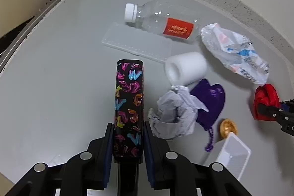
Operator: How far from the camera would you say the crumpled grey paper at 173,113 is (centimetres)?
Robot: approx. 15.2 cm
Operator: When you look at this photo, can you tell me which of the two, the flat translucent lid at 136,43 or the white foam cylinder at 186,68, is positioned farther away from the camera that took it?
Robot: the flat translucent lid
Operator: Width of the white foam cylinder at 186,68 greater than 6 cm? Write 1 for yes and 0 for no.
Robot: 0
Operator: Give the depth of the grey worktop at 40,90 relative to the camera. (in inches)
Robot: approx. 7.4 in
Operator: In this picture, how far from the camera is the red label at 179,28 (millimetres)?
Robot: approx. 215 mm
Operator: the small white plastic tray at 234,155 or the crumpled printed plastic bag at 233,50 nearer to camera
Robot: the small white plastic tray
